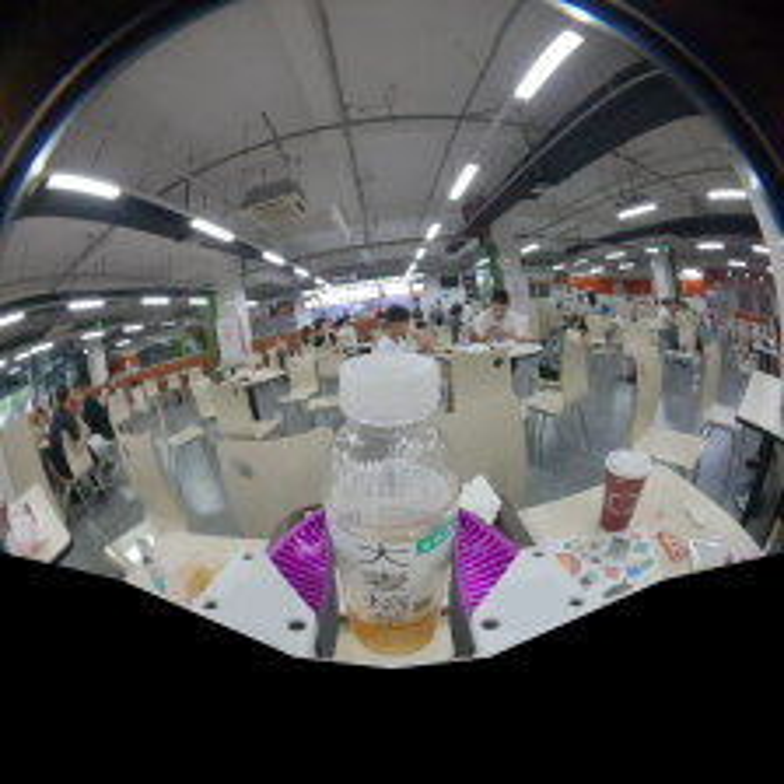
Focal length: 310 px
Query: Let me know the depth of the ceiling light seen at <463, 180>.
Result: 321 cm
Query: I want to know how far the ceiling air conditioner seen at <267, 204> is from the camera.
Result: 336 cm
